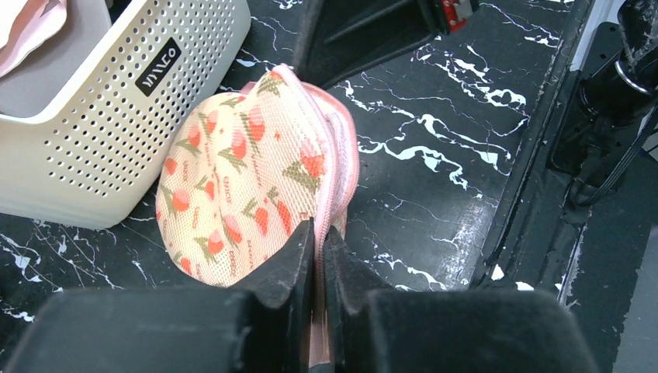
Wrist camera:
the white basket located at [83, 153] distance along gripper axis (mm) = 119
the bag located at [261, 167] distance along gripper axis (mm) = 47
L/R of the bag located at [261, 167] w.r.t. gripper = left
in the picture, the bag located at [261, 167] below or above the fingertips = above
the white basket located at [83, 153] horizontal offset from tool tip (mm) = left 200
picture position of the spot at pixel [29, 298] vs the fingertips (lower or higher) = lower
